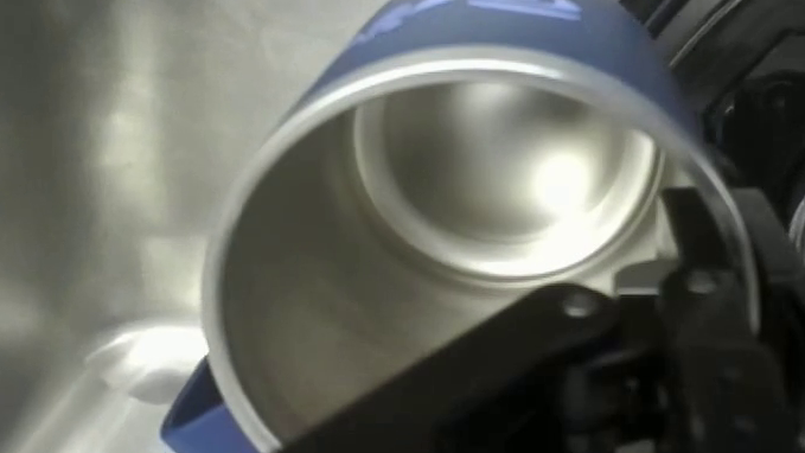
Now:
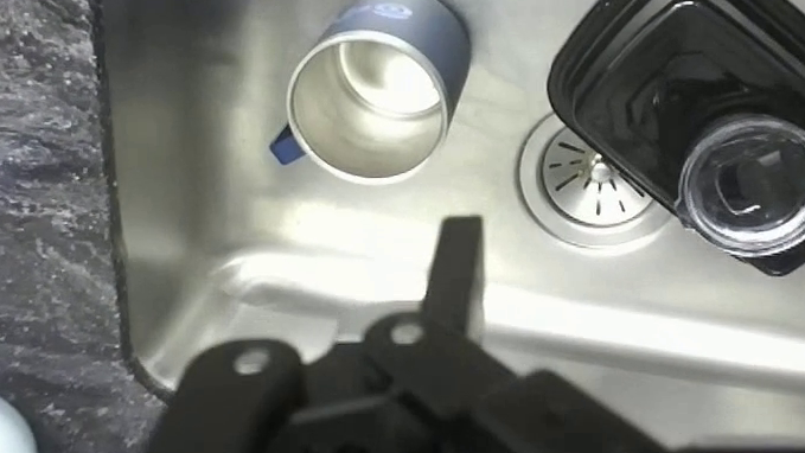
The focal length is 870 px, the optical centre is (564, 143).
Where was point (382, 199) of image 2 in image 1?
hidden
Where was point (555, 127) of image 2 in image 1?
hidden
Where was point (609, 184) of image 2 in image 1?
hidden
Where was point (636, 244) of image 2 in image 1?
hidden
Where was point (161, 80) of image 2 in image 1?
out of view
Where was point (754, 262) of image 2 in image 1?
out of view
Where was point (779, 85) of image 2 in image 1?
out of view
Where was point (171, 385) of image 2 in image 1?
out of view
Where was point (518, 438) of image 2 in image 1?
on the gripper
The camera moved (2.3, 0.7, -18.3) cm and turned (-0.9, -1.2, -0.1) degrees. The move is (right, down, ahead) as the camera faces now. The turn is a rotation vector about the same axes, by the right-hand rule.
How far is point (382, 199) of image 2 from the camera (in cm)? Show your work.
Match in image 1: hidden, so can't triangulate
Depth by eye: about 61.4 cm
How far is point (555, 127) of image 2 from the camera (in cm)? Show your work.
Match in image 1: hidden, so can't triangulate
Depth by eye: about 57.7 cm
